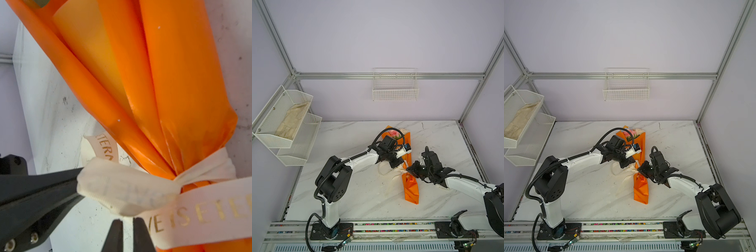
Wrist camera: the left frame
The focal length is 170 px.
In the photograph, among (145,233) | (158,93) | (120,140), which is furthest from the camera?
(120,140)

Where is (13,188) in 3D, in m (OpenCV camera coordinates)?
(-0.062, 0.033, 0.096)

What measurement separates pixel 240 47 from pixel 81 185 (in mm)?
125

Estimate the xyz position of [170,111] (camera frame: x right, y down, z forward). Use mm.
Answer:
(26, -8, 101)

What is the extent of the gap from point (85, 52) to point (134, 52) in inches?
2.14

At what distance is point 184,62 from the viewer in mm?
97

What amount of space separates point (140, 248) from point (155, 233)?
0.034 metres

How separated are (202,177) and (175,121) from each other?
3.5 cm

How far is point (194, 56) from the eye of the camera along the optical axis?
0.097m

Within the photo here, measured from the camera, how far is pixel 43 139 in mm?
502

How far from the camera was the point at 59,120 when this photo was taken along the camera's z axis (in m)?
0.379

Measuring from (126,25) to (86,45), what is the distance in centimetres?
4.8

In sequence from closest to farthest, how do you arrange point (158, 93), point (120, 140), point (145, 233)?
point (145, 233) < point (158, 93) < point (120, 140)

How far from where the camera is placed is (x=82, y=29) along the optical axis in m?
0.142

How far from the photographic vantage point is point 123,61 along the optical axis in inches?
4.20

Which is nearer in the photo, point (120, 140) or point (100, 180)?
point (100, 180)

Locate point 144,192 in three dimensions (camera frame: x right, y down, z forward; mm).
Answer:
(10, 33, 90)

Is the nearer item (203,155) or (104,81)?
(203,155)

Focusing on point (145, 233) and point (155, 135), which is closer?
point (145, 233)

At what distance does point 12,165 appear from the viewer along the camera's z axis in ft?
0.479

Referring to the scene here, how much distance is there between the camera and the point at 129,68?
0.106 m

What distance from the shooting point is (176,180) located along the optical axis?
10.2 cm

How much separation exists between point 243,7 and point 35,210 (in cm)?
16.4
